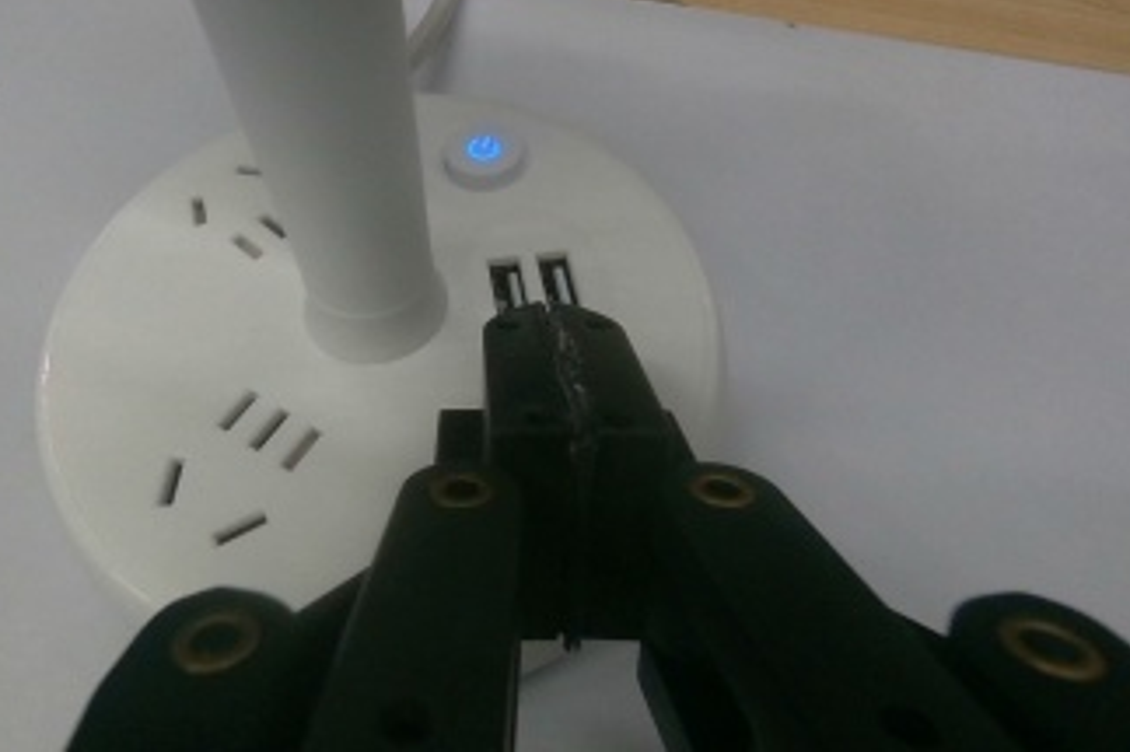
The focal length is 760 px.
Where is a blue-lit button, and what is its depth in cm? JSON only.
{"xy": [481, 155], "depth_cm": 14.8}
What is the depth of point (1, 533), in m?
0.140
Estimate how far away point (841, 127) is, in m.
0.196
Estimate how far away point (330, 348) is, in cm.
12.4
